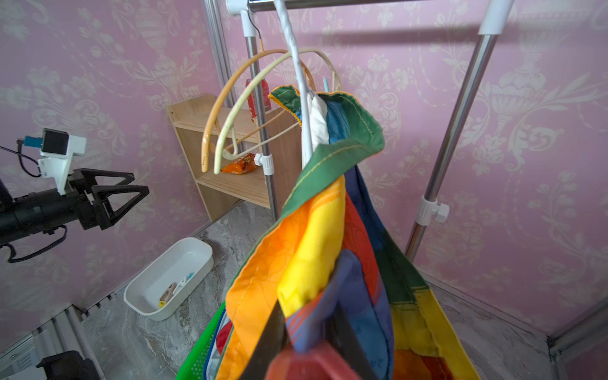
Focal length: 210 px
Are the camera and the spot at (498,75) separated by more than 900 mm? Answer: No
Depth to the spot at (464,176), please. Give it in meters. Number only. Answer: 0.531
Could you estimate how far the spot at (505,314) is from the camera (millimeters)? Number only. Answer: 622
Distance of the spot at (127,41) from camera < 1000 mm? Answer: Yes
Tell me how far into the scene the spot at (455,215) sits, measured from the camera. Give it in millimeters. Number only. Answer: 589
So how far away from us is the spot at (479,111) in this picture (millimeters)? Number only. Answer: 456
